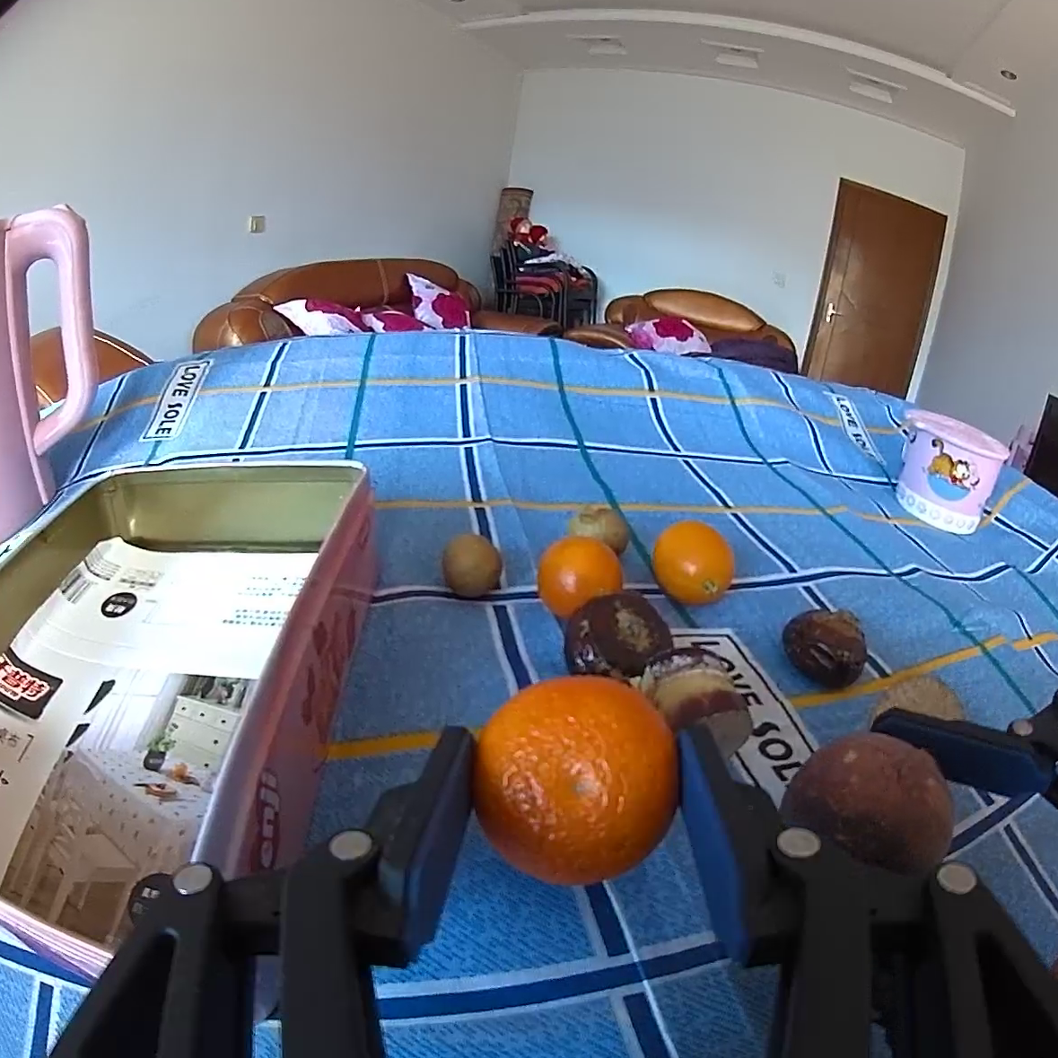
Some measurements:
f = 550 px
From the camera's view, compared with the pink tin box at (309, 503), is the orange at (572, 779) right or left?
Right.

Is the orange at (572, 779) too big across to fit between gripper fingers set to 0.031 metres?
Yes.

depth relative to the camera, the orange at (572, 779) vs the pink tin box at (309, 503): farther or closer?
Closer.

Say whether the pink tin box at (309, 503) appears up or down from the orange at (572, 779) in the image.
Up.

